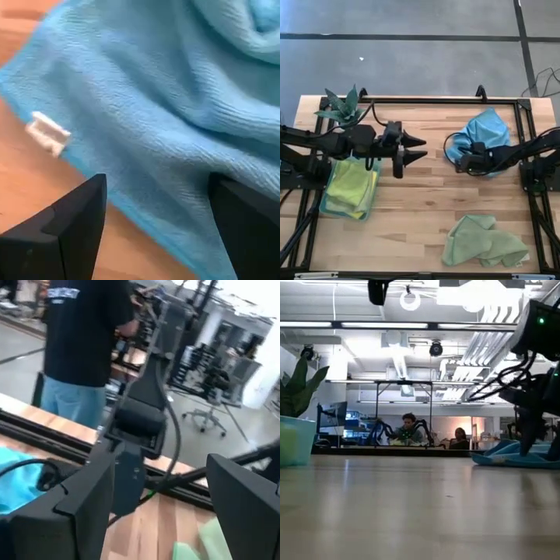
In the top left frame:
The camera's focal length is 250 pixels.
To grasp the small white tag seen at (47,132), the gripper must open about 14 mm.
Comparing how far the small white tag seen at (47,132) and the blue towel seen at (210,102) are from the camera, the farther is the small white tag.
